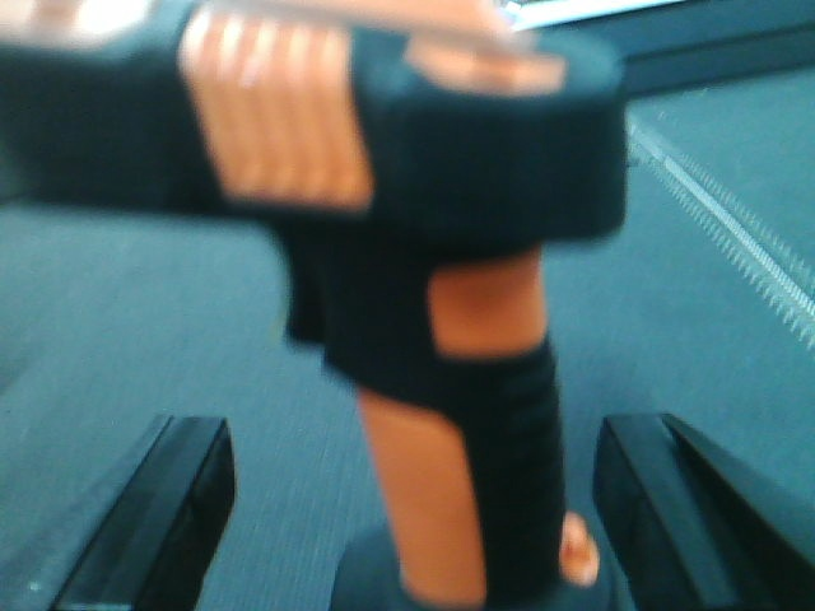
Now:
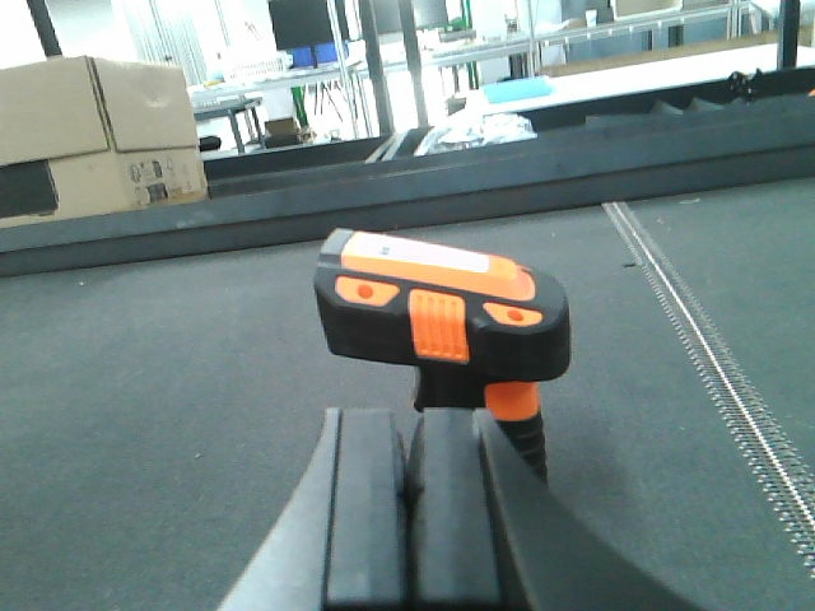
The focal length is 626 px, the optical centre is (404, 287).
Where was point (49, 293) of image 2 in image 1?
out of view
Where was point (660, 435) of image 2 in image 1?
[716, 375]
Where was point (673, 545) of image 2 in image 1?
hidden
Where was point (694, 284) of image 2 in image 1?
[721, 179]
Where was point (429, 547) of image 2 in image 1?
moved
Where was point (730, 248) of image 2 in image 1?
[758, 138]
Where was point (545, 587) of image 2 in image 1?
on the gripper
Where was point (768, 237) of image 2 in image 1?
[803, 124]
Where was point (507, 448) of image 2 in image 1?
on the gripper
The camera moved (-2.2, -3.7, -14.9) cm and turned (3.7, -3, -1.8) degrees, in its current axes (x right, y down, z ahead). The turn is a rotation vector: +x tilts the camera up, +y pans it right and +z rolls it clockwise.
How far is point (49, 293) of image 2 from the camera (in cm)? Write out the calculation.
Same point in image 1: out of view, so can't triangulate
Depth: about 87.8 cm
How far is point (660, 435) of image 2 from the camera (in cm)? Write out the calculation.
Same point in image 1: (716, 375)
Lens distortion: small
With the camera's turn undone = (716, 375) rotated by (-3.7, 3, 1.8) degrees = (758, 431)
Disparity in x = 758 - 660 = 98 px
Pixels from centre = 758 - 404 = 354 px
Depth = (focal length * move right - pixels from centre * move ahead) / disparity = (626 * (-2.2) - 354 * (-14.9)) / 98 = (-1377.2 - (-5274.6)) / 98 = 3897.4 / 98 = 39.8 cm
